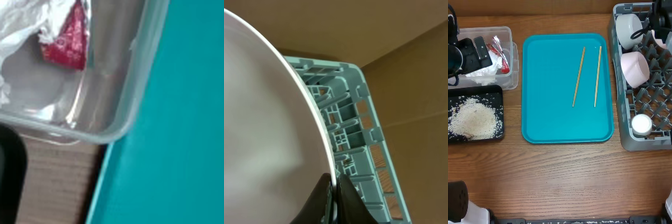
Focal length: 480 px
The distance from the surface at x=205, y=25 to the surface at x=19, y=72 is 162 mm.
Given the surface at x=205, y=25 and the surface at x=25, y=185, the farther one from the lens is the surface at x=205, y=25.
The surface at x=125, y=81 and the surface at x=25, y=185 sit about 126 mm from each other.
The surface at x=19, y=72 appears at a camera distance of 357 mm.
The surface at x=97, y=40 lies at roughly 378 mm from the camera.
The distance between the lens and the surface at x=176, y=95 is 405 mm.
From the lens, the surface at x=125, y=81 is about 288 mm away.
A string stretched from the surface at x=176, y=95 to the surface at x=13, y=198 would measure 157 mm.
